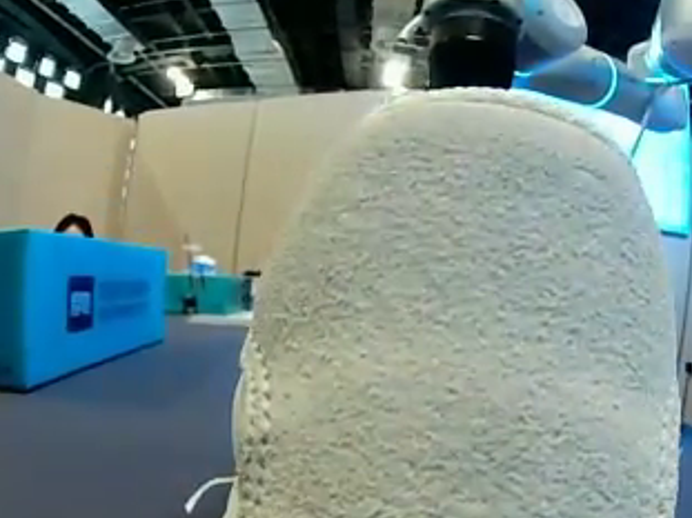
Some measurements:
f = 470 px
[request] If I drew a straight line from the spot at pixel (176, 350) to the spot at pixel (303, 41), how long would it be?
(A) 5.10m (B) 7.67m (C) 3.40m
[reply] A
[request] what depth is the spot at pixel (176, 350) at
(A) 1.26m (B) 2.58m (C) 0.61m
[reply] C
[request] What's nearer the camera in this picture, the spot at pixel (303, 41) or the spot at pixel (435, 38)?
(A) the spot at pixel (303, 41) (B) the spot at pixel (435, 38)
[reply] B
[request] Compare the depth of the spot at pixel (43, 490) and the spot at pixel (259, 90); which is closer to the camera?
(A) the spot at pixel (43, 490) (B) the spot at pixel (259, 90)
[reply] A
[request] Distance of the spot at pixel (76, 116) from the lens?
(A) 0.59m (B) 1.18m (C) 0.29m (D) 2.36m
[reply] D
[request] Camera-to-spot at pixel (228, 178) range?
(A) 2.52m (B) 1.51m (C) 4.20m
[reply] A
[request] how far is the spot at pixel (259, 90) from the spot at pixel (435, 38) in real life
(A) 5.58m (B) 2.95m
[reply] A
